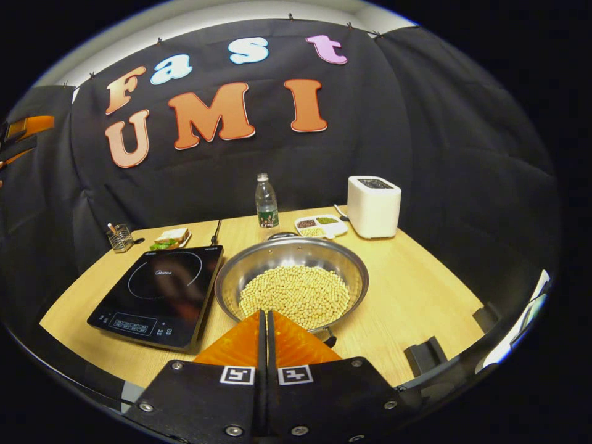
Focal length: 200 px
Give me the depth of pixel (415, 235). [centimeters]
88.8 cm.
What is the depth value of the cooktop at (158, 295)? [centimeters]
28.0 cm.
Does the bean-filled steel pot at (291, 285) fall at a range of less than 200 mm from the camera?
No.
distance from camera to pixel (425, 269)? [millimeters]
373 mm.
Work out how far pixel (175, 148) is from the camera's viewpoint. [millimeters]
649 mm.
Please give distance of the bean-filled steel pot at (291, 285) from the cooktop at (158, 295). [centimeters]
26.1 cm.
